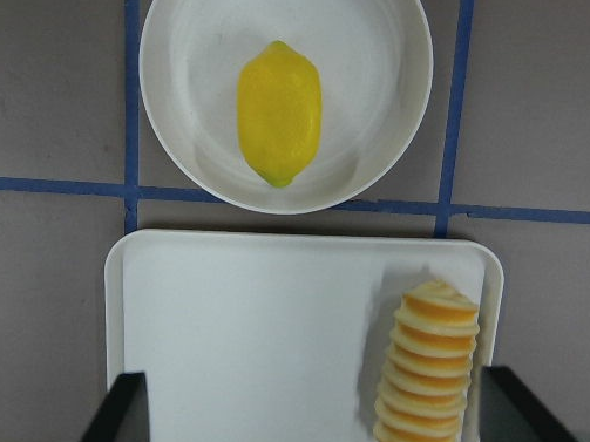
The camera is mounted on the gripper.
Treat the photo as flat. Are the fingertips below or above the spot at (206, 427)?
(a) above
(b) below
(a) above
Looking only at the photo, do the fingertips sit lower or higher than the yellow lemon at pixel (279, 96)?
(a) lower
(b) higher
(a) lower
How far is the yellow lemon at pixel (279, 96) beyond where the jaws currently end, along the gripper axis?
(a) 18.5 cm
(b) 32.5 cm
(a) 18.5 cm
